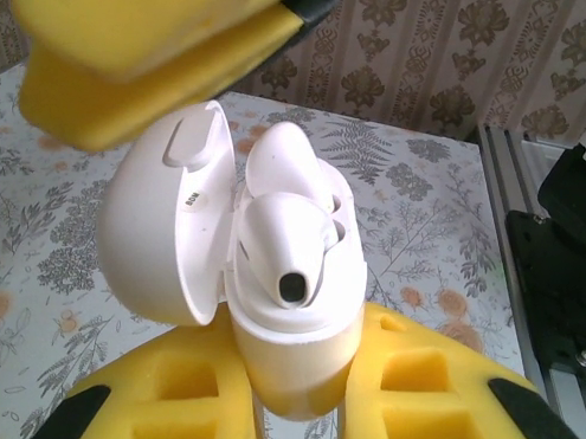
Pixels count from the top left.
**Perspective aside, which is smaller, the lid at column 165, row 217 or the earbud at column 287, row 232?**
The earbud

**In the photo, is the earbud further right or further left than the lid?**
Right

